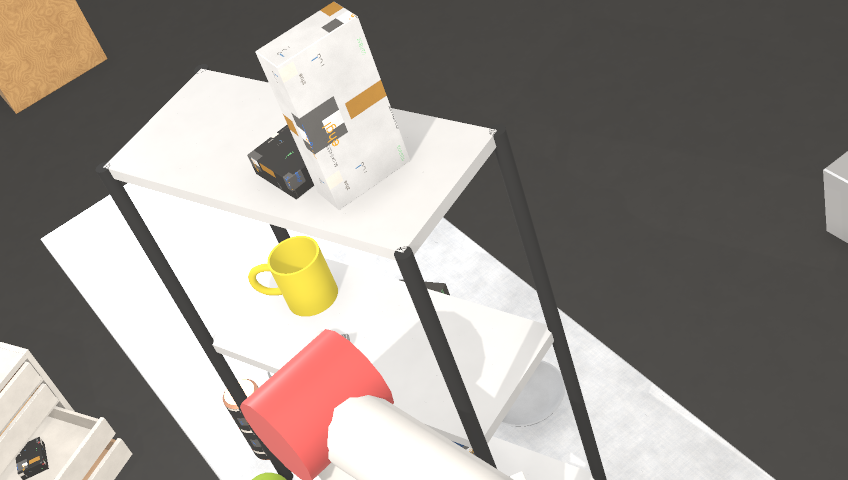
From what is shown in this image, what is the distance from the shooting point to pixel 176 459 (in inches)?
123.36

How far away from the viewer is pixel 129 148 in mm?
1382

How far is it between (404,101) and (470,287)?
2033 mm

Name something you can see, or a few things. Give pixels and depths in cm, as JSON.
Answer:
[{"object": "mug", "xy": [302, 285], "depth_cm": 152.2}]

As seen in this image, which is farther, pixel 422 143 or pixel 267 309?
pixel 267 309

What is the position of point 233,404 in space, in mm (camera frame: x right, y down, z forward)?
(-268, 231, 1745)

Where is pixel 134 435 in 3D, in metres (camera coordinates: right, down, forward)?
(-0.753, 0.509, 3.229)

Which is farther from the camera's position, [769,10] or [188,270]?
[769,10]

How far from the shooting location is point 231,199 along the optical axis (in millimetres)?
1269

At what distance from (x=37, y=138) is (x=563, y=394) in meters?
3.08

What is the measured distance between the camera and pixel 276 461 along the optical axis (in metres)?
1.74

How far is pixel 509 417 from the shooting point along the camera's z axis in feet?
5.79

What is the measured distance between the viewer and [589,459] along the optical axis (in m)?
1.61

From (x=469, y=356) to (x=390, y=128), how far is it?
1.161 ft

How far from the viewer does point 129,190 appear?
2.39m

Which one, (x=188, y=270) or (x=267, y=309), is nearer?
(x=267, y=309)

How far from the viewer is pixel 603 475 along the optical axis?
64.45 inches

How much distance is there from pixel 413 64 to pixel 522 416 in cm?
245.1
